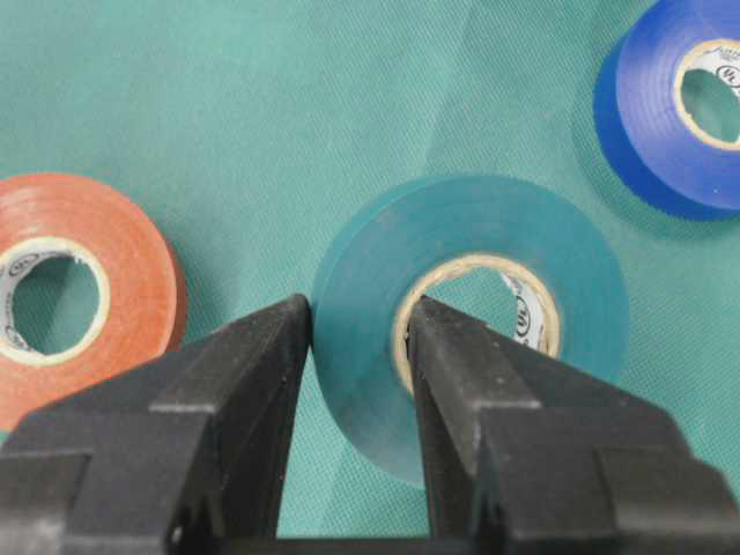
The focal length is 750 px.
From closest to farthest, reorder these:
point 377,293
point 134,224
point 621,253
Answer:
point 377,293 < point 134,224 < point 621,253

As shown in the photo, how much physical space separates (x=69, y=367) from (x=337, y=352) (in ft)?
0.332

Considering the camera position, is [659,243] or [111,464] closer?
[111,464]

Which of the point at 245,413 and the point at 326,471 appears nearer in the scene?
the point at 245,413

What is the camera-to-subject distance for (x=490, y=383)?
0.317 ft

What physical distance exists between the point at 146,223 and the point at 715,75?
193 millimetres

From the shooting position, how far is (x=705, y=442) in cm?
24.4

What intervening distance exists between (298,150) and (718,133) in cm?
14.2

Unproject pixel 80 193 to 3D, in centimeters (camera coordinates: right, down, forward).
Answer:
(-8.2, -2.8, 21.7)

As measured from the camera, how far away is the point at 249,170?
0.793ft

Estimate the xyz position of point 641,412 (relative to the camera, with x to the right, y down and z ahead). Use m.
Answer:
(0.031, 0.014, 0.086)

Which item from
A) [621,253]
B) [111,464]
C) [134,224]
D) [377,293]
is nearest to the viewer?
[111,464]

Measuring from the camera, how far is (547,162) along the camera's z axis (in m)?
0.250

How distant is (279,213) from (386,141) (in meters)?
0.043

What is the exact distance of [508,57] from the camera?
253 mm

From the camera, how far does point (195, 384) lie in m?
0.097

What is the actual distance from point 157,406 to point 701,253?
8.42 inches

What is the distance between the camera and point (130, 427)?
8.3cm

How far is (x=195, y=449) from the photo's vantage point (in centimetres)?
8.0

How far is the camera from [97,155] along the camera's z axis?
23.8 centimetres

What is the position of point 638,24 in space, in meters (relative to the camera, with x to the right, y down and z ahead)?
(0.086, -0.084, 0.237)

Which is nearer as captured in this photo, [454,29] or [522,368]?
[522,368]

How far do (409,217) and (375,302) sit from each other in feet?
0.059
